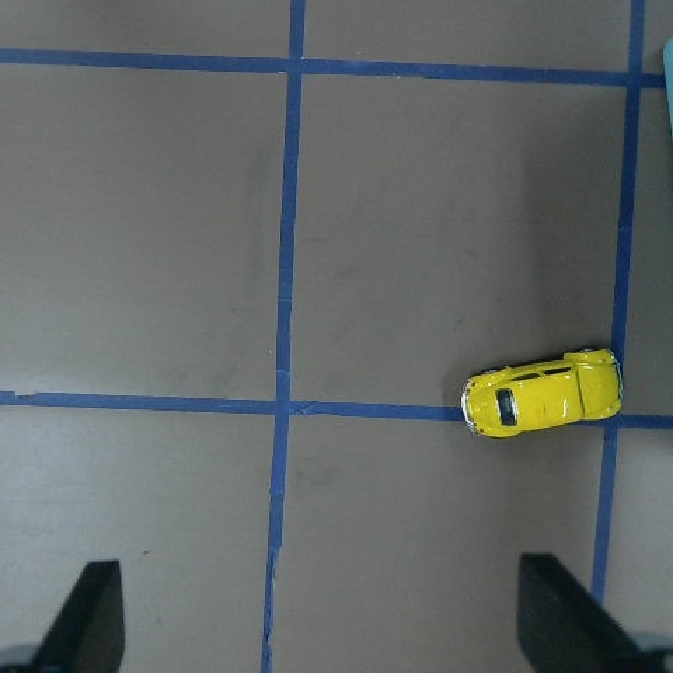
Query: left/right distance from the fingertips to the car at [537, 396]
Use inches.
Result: right: 6.6 inches
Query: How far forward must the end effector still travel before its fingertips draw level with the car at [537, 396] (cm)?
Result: 27.8 centimetres
